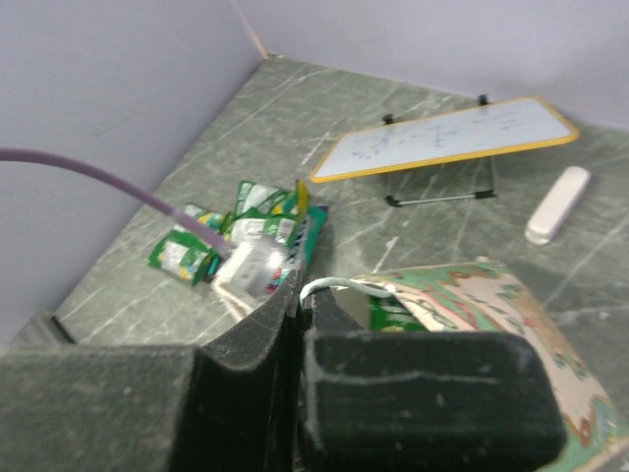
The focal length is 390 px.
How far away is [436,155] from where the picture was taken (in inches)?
17.21

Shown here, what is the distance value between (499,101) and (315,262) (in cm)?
36.7

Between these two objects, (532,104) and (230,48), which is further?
(230,48)

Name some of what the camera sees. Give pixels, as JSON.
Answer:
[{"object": "bag", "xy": [491, 295]}]

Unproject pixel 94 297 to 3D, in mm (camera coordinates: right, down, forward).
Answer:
(-422, 119, 713)

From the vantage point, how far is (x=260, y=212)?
55.2 centimetres

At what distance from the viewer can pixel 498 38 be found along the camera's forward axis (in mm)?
526

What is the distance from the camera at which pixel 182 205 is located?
2.449ft

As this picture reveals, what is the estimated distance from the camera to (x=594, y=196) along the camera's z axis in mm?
490

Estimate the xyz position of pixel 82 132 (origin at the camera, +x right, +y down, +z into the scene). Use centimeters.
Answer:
(-42.3, -17.8, 67.5)

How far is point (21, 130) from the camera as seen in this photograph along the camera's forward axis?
23.89 inches

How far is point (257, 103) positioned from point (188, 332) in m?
0.481

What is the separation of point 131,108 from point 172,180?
0.153m

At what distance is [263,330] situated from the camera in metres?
0.091

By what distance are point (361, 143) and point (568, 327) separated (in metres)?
0.357

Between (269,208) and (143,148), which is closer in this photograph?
(269,208)

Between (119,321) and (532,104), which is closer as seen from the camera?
(532,104)

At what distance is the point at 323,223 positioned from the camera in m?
0.597
